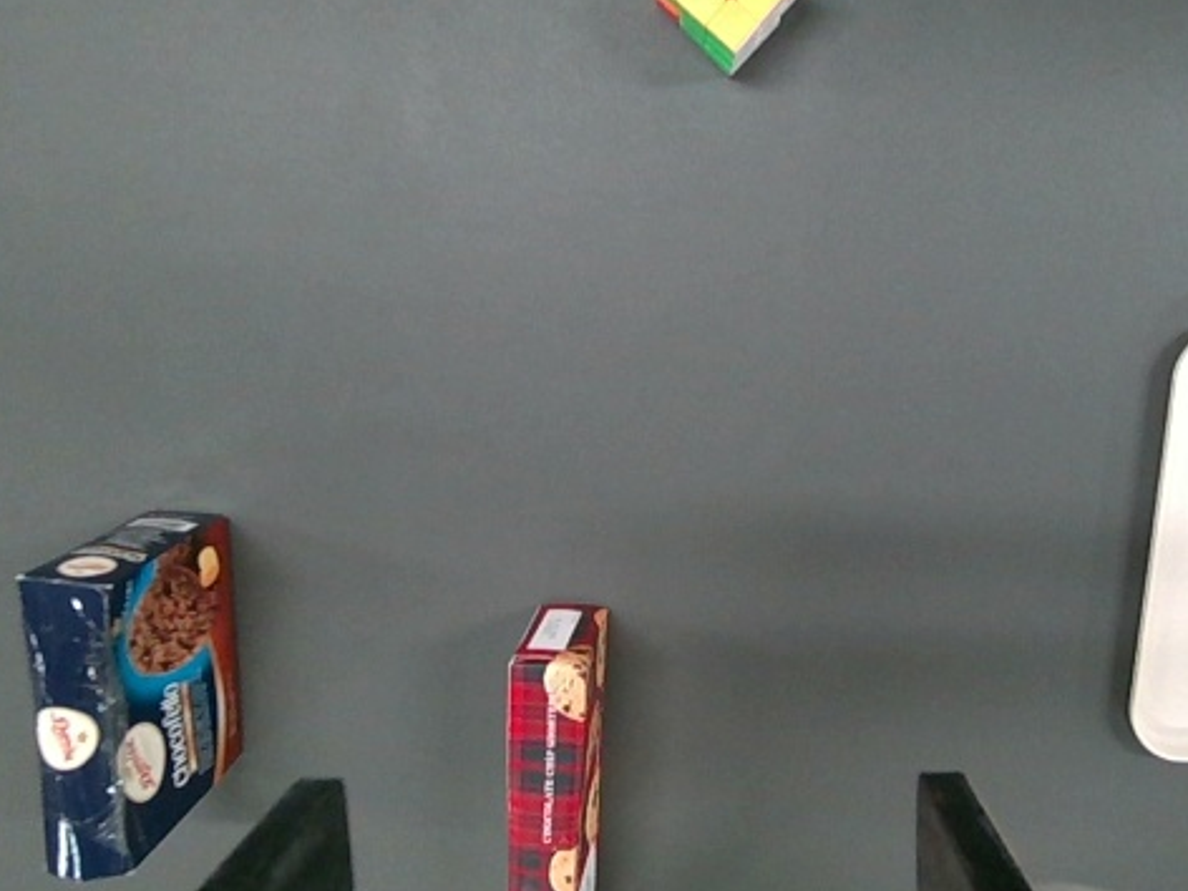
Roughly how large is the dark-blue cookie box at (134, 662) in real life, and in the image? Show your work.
Real size ~ 16.9 cm
Endpoints: (120, 525), (154, 848)
Apparent size = sqrt((154 - 120)**2 + (848 - 525)**2) = 325 px
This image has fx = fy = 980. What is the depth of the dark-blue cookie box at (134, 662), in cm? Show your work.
Distance from the camera = focal length * real size / apparent size = 980 * 16.9 / 325 = 51.0 cm
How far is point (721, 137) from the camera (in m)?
0.526
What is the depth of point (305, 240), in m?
0.535
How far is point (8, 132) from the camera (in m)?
0.521
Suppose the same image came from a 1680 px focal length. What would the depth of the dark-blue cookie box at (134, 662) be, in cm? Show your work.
Distance from the camera = focal length * real size / apparent size = 1680 * 16.9 / 325 = 87.4 cm
